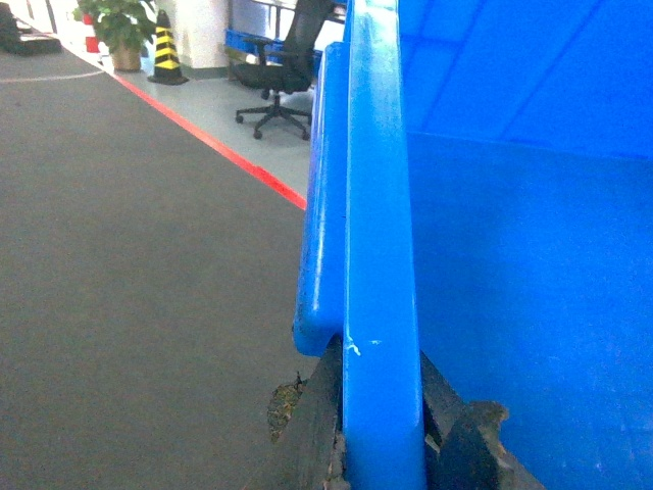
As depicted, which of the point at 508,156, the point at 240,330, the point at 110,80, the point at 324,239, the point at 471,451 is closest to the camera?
the point at 471,451

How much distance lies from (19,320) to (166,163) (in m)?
0.44

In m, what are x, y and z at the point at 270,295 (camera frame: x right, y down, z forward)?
(-0.079, 0.050, 0.504)

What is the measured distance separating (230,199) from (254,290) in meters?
0.24

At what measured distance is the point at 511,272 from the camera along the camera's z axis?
272 millimetres

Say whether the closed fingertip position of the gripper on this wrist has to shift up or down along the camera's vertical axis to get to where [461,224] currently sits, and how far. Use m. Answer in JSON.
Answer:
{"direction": "up", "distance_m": 0.043}

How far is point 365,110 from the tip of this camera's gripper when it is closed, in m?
0.06

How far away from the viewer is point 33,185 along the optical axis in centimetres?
66.3

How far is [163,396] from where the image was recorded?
0.37 m

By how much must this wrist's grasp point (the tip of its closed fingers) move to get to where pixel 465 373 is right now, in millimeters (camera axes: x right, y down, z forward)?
(65, 45, 133)

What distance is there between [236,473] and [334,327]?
295 millimetres

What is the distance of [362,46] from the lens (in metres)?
0.13

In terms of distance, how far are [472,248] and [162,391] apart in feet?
0.98

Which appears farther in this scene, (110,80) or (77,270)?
(110,80)

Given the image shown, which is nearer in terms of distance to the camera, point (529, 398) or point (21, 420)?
point (529, 398)

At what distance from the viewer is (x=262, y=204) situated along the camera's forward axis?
69.4cm

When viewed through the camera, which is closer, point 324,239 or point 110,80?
point 324,239

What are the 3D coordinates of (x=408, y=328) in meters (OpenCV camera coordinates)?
(0.014, 0.014, 0.080)

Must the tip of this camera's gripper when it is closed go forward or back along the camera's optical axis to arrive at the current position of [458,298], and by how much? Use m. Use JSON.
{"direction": "forward", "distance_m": 0.156}

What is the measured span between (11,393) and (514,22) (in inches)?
18.51

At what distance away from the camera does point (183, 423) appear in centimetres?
35.2

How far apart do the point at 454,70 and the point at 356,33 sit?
5.70 inches

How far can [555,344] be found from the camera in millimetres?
255

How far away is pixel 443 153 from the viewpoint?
1.000 ft

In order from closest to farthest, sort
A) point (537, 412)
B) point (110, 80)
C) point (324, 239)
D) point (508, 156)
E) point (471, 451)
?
point (471, 451)
point (324, 239)
point (537, 412)
point (508, 156)
point (110, 80)

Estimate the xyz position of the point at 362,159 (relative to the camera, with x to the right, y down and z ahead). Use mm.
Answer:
(7, -23, 99)

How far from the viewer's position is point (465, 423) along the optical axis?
0.07 meters
